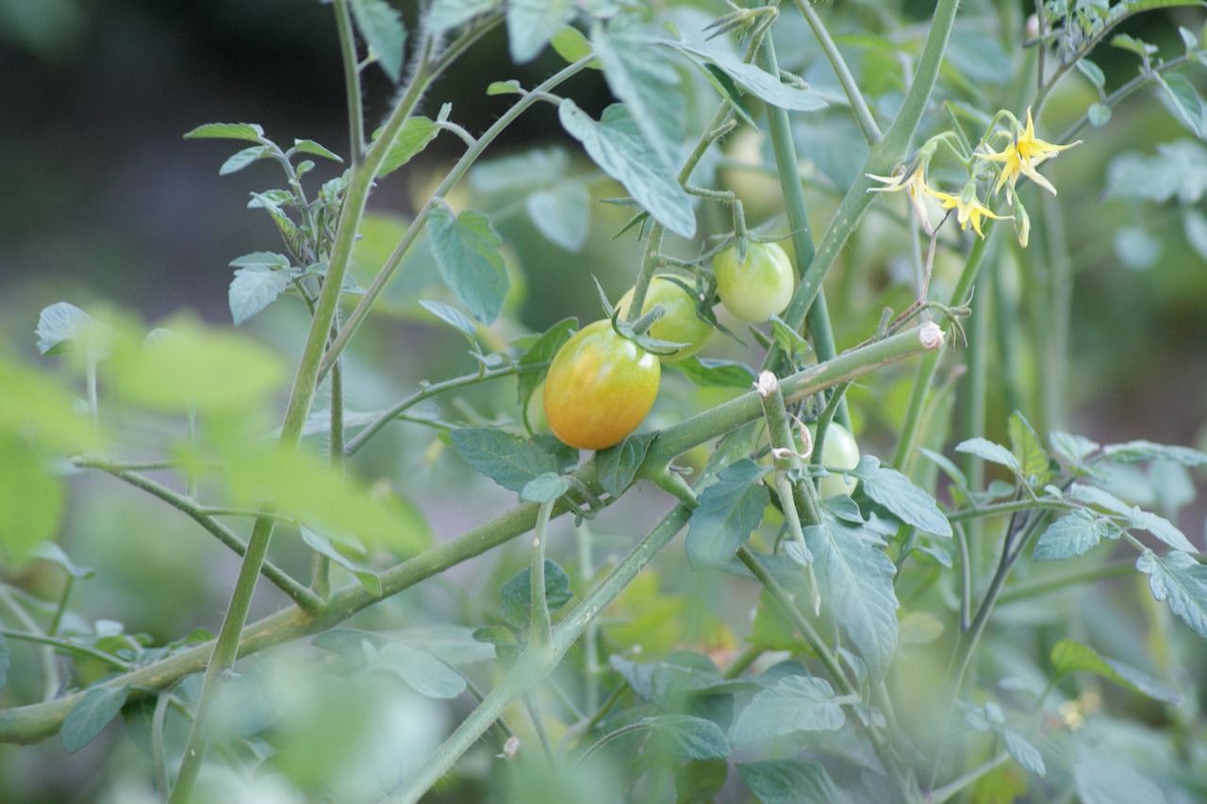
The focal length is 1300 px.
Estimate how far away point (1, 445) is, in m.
0.23
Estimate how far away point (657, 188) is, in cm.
27.4
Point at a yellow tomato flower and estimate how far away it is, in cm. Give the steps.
Location: (1025, 157)
Edge pixels: (994, 188), (1081, 140)
Size in the image = √((1081 - 994)² + (188 - 140)²) = 99 px
True size ≈ 2.5 cm
Depth = focal length × true size / size in the image = 1300 × 2.5 / 99 = 32.8 cm
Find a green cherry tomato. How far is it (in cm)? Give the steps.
Location: (599, 387)
Edge pixels: (570, 444), (625, 338)
Size in the image = √((625 - 570)² + (444 - 338)²) = 119 px
True size ≈ 3.0 cm
Depth = focal length × true size / size in the image = 1300 × 3.0 / 119 = 32.8 cm
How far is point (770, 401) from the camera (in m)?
0.31
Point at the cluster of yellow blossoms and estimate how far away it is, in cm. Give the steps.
Location: (967, 198)
Edge pixels: (870, 191), (1081, 140)
Size in the image = √((1081 - 870)² + (191 - 140)²) = 217 px
True size ≈ 5.4 cm
Depth = focal length × true size / size in the image = 1300 × 5.4 / 217 = 32.4 cm
